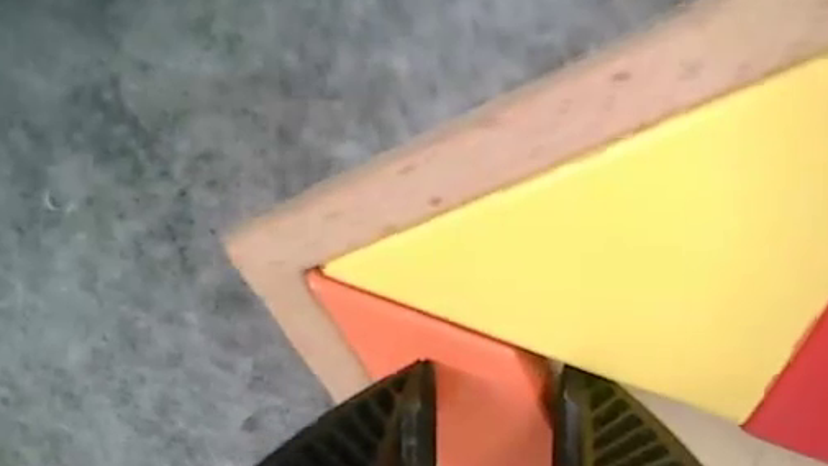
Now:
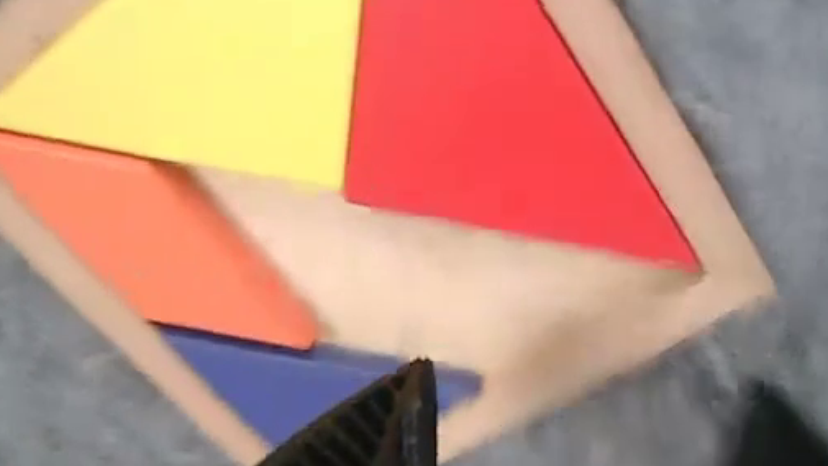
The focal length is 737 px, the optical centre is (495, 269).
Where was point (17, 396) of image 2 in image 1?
[126, 463]
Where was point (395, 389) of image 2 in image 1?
on the gripper
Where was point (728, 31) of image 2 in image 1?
out of view
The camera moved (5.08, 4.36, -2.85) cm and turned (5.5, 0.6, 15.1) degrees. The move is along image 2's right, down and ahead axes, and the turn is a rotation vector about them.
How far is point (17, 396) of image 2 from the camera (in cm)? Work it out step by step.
Same point in image 1: (126, 463)
Lens distortion: small
Corrected for the turn = (126, 463) rotated by (-5.5, -0.6, -15.1) degrees = (178, 637)
Shift in y = 637 - 396 = 241 px
Pixels from centre = 637 - 269 = 368 px
Depth = (focal length · move down - pixels from centre · move ahead) / shift = (737 · 4.36 - 368 · (-2.85)) / 241 = (3213.32 - (-1048.8)) / 241 = 4262.12 / 241 = 17.7 cm
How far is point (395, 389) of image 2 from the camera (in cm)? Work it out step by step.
Same point in image 1: it moves with the camera, so can't triangulate
Depth by eye ≈ 11.7 cm
